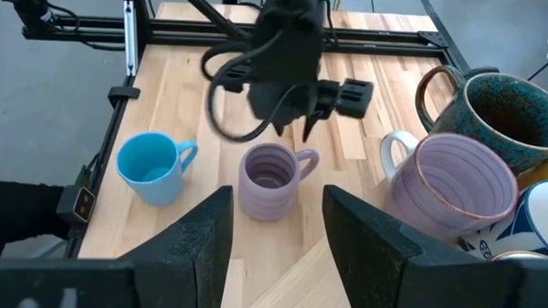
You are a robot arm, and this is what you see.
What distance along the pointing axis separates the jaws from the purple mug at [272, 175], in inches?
12.5 inches
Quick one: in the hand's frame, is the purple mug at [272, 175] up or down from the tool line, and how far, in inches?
5.9 inches down
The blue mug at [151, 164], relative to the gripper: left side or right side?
left
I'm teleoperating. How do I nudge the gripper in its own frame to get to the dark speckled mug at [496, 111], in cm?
26.6 centimetres right, then 2.5 centimetres down, then 23.1 centimetres forward
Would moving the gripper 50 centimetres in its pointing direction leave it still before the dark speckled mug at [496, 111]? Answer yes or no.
no
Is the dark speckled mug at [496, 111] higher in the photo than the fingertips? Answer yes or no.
yes
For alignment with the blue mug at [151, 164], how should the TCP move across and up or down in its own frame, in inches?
7.1 inches left, then 5.8 inches down
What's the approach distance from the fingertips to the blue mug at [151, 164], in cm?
35.0 centimetres
